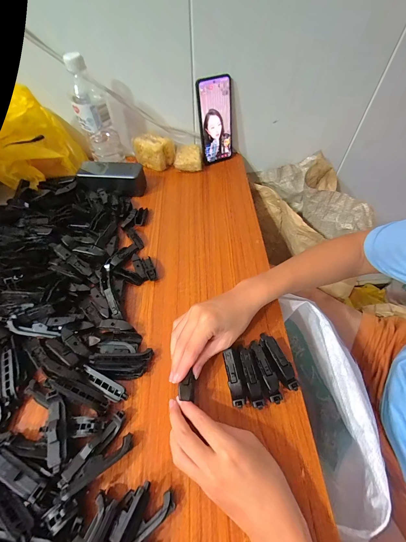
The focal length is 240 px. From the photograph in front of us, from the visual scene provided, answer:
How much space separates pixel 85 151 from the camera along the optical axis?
0.583 m

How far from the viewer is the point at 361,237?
0.322 metres

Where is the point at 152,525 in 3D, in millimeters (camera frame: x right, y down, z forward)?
(-46, 231, 213)

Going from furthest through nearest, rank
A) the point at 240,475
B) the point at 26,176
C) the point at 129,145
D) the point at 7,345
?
the point at 129,145, the point at 26,176, the point at 7,345, the point at 240,475

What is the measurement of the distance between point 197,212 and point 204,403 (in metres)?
0.349

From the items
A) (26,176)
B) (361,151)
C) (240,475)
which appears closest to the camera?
(240,475)

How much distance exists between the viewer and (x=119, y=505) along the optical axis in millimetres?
216

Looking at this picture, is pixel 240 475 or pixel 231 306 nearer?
pixel 240 475

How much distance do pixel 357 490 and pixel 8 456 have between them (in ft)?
1.418

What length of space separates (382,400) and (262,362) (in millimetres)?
300

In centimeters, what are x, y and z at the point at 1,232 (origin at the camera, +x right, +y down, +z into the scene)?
(-32.4, -6.2, 37.8)

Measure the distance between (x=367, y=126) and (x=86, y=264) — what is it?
32.29 inches

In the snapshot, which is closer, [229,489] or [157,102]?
[229,489]

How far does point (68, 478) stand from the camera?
0.737 feet

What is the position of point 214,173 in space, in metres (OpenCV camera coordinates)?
(0.027, -0.233, 0.564)

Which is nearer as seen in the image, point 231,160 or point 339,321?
point 339,321

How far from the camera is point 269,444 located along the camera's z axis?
10.19 inches

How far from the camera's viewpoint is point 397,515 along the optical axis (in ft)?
1.098

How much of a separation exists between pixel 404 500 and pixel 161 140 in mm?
778

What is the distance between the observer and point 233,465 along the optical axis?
0.207 meters

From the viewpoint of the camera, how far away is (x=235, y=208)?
0.493 meters

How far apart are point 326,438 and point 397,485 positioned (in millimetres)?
103

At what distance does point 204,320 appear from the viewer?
26.3cm
